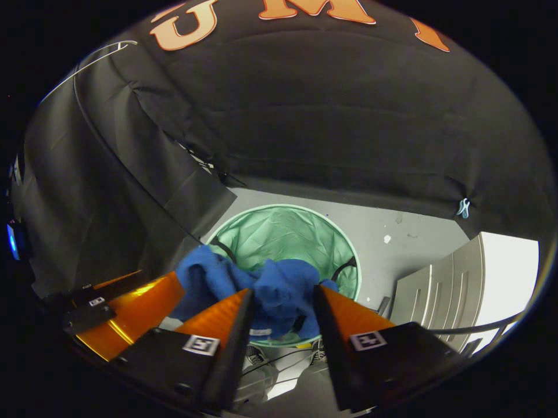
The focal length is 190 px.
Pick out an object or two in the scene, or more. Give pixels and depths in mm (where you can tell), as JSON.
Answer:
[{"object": "grey floor", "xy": [404, 244], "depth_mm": 775}, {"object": "hamper", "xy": [282, 231], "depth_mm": 594}, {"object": "pale slatted panel", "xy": [440, 296]}]

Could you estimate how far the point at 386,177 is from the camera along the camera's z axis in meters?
0.801

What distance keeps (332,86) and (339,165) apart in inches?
17.00

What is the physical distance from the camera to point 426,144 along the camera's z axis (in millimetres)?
548

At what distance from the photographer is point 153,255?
2.808 feet

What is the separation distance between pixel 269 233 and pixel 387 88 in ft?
2.305

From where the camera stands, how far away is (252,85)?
0.528 m

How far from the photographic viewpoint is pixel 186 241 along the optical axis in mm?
991

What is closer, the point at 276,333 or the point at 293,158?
the point at 276,333

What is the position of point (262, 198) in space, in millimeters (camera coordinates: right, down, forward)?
(-105, -77, 1175)

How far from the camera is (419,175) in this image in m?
0.703

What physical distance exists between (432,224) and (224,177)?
4.342 feet

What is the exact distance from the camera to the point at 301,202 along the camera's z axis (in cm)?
108.5

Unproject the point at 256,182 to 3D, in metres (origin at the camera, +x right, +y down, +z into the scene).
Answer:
(-0.138, -0.189, 1.131)

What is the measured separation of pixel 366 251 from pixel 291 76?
0.895 meters

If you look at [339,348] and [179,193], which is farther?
[179,193]

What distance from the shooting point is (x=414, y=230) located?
31.67 inches

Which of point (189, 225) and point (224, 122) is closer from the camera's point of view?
point (224, 122)
